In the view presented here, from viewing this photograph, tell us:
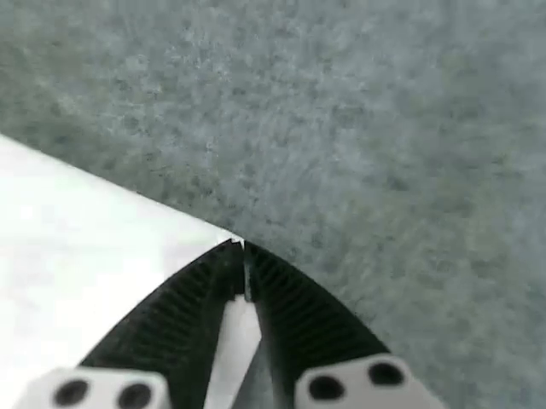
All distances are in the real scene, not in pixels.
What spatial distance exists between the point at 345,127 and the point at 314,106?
0.59 inches

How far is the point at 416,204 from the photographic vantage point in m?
0.16

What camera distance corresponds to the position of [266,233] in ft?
0.49

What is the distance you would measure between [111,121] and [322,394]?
11.3cm

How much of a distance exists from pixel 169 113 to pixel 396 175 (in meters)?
0.09

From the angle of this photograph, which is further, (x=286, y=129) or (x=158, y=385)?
(x=286, y=129)

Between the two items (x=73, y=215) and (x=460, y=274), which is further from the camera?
(x=460, y=274)

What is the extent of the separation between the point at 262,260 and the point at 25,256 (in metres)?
0.08

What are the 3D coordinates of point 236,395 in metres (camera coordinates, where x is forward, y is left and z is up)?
(0.148, 0.012, -0.075)

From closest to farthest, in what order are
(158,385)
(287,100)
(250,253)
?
(158,385), (250,253), (287,100)

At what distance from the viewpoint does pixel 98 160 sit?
0.457 feet

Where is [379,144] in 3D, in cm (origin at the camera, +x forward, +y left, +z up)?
(15.7, -4.5, 2.2)

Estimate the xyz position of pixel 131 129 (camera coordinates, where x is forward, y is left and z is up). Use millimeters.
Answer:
(140, 49, 25)

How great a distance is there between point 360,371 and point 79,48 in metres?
0.14

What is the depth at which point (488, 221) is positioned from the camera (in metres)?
0.17

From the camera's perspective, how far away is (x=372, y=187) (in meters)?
0.16

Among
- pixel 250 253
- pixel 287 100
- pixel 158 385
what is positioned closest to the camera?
pixel 158 385

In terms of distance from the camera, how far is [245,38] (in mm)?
145

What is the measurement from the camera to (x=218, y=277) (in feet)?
0.36

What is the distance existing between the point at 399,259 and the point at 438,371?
5.4cm

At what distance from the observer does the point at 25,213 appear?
0.13 meters

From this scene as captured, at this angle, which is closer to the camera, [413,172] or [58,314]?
[58,314]

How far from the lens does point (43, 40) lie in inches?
5.37
